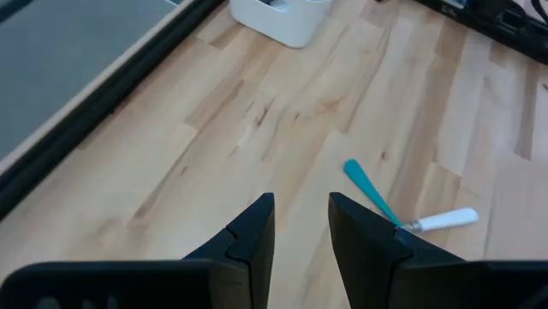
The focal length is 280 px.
depth at the spot at (108, 78): 312 mm
depth at the spot at (417, 16): 466 mm
depth at the spot at (306, 84): 371 mm
depth at the spot at (20, 229): 251 mm
depth at the spot at (447, 159): 357 mm
